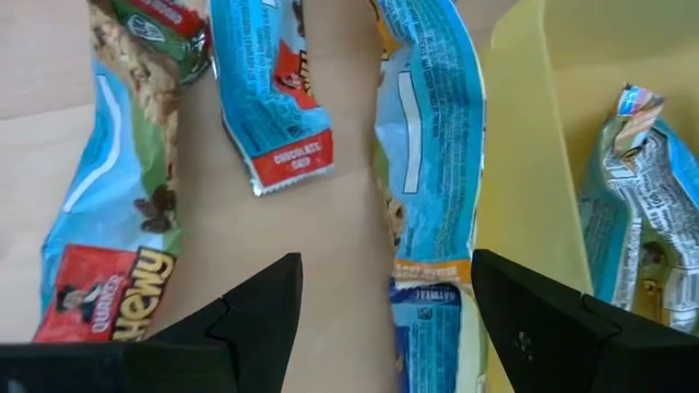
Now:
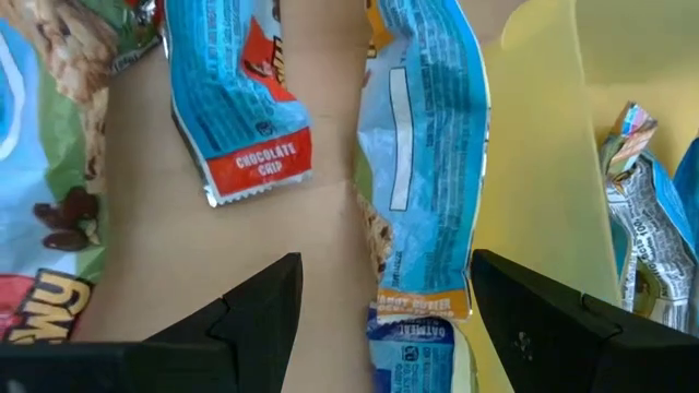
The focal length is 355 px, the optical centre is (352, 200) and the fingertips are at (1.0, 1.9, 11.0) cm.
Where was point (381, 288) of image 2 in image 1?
[397, 259]
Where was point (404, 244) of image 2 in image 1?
[416, 221]
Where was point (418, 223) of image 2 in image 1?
[427, 203]
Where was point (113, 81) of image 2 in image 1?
[177, 99]
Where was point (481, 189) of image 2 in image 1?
[481, 172]
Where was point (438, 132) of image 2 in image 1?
[442, 124]
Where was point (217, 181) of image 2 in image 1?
[260, 175]
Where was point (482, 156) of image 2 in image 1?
[480, 143]
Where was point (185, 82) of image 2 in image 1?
[231, 98]
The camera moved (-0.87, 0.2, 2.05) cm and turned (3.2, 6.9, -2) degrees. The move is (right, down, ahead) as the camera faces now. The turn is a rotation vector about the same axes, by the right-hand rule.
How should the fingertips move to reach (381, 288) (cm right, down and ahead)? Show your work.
Same point in image 1: (397, 259)
Lens distortion: small
Corrected for the turn = (397, 259) rotated by (-3.2, -6.9, 2) degrees = (352, 280)
Shift in x = 352 − 381 = -29 px
Pixels from centre = 352 − 352 = 0 px
Depth = (focal length × move right − pixels from centre × move ahead) / shift = (355 × (-0.87) − 0 × 2.05) / (-29) = (-308.85 − 0) / (-29) = -308.85 / (-29) = 10.7 cm
Right of the camera = (x − centre x) × depth / focal length = (381 − 352) × 10.7 / 355 = 0.9 cm
Down from the camera = (y − centre y) × depth / focal length = (288 − 200) × 10.7 / 355 = 2.7 cm
From the fingertips = (right, down, depth) − fingertips = (0.9, 2.7, 10.7) − (1.0, 1.9, 11.0) = (-0.1, 0.8, -0.3) cm
Between the fingers? yes
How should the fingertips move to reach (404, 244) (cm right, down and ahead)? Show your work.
Same point in image 1: (416, 221)
Lens distortion: small
Corrected for the turn = (416, 221) rotated by (-3.2, -6.9, 2) degrees = (372, 242)
Shift in x = 372 − 404 = -32 px
Pixels from centre = 372 − 352 = 20 px
Depth = (focal length × move right − pixels from centre × move ahead) / shift = (355 × (-0.87) − 20 × 2.05) / (-32) = (-308.85 − 41) / (-32) = -349.85 / (-32) = 10.9 cm
Right of the camera = (x − centre x) × depth / focal length = (404 − 352) × 10.9 / 355 = 1.6 cm
Down from the camera = (y − centre y) × depth / focal length = (244 − 200) × 10.9 / 355 = 1.4 cm
From the fingertips = (right, down, depth) − fingertips = (1.6, 1.4, 10.9) − (1.0, 1.9, 11.0) = (0.6, -0.5, -0.1) cm
Between the fingers? yes
